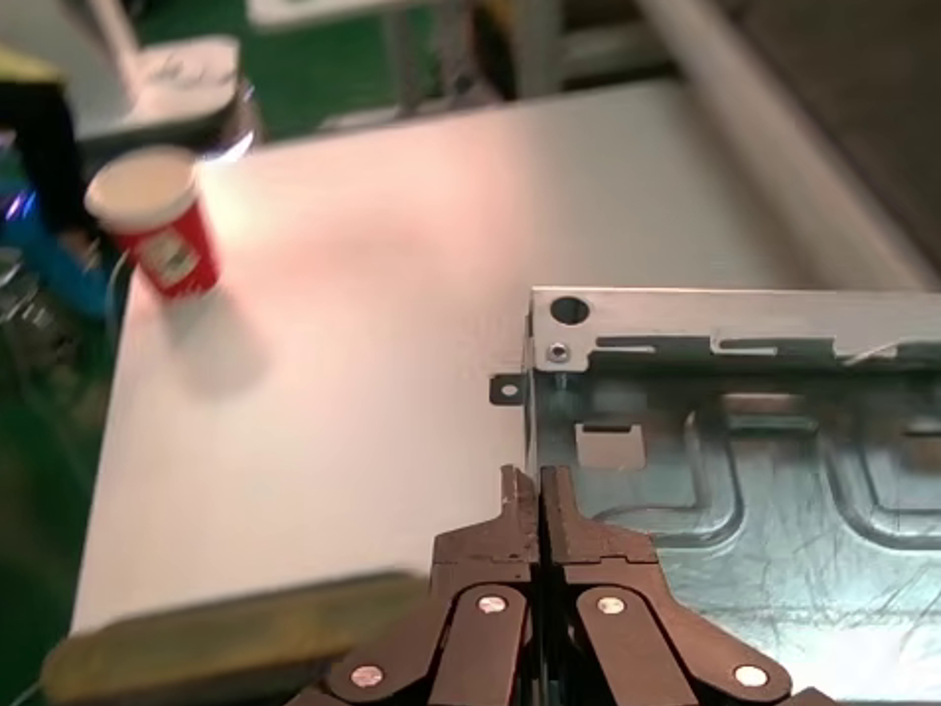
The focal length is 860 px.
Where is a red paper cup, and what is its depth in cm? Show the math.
Position in the image: (144, 188)
Edges: (136, 150), (164, 297)
Apparent size = √((164 - 136)² + (297 - 150)²) = 150 px
Physical size ≈ 12.4 cm
Distance = focal length · physical size / apparent size = 860 · 12.4 / 150 = 71.1 cm
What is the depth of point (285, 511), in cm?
61.1
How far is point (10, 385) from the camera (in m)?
1.990
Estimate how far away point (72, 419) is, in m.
1.890
